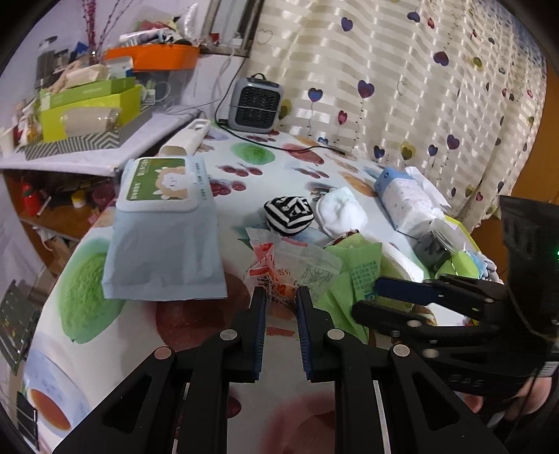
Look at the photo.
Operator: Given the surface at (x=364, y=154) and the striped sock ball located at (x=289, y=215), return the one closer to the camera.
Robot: striped sock ball located at (x=289, y=215)
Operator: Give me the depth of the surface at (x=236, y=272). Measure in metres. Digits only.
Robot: 0.192
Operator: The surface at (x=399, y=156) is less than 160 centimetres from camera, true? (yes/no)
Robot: Yes.
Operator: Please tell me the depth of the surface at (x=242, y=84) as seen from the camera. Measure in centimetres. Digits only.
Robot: 38.1
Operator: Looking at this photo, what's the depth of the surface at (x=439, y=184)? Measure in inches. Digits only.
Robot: 30.2
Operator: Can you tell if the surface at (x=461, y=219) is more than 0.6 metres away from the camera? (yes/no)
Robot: Yes.
